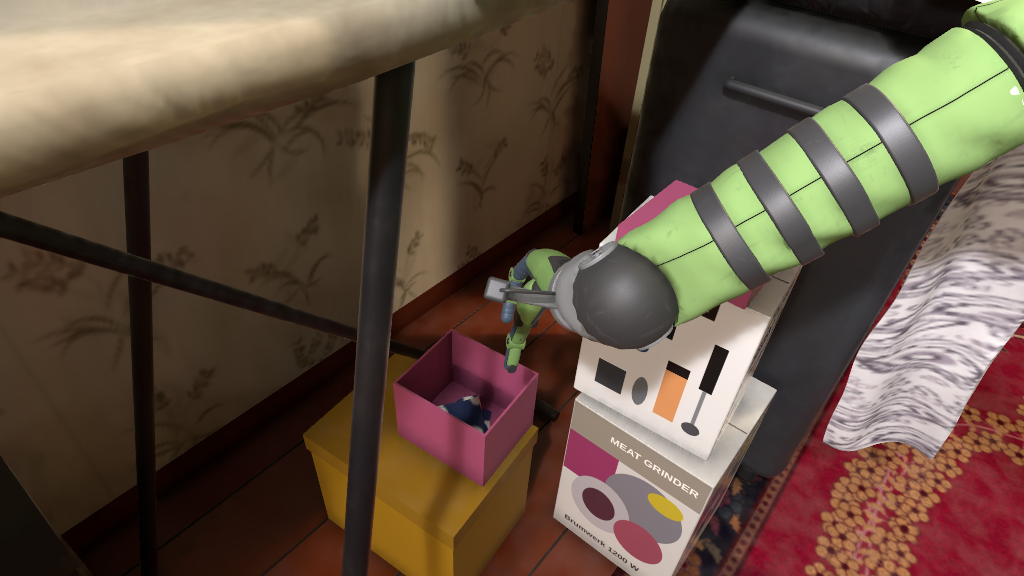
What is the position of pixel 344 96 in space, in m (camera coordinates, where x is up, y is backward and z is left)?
(0.287, -0.929, 0.251)

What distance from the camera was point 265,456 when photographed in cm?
106.7

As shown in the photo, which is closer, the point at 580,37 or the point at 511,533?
the point at 511,533

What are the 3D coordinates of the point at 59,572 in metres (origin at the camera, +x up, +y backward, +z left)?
(-0.289, -0.629, 0.459)

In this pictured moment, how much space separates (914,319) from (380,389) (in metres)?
0.612

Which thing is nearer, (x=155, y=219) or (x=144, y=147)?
(x=144, y=147)

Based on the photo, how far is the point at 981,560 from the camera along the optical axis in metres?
0.991

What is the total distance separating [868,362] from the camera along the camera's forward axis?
74.4cm

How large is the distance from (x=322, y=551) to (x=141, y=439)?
0.346 m

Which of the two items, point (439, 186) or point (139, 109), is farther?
point (439, 186)

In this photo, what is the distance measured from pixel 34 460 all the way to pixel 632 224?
2.667 ft

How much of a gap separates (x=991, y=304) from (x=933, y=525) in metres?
0.549

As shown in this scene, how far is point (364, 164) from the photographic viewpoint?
1.023m

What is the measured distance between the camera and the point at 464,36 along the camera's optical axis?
327 mm

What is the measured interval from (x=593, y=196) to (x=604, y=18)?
0.443 metres

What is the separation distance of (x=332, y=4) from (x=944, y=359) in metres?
0.786

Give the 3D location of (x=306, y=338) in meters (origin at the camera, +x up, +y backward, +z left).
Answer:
(-0.090, -1.101, 0.365)

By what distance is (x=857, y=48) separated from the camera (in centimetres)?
64.6

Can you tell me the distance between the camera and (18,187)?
8.08 inches

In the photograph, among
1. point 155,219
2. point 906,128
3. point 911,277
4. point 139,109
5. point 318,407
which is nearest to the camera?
point 139,109

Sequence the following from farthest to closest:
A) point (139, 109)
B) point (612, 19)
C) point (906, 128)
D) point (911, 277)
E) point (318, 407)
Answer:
1. point (612, 19)
2. point (318, 407)
3. point (911, 277)
4. point (906, 128)
5. point (139, 109)

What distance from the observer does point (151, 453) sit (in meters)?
0.746

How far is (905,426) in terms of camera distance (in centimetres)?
82.5
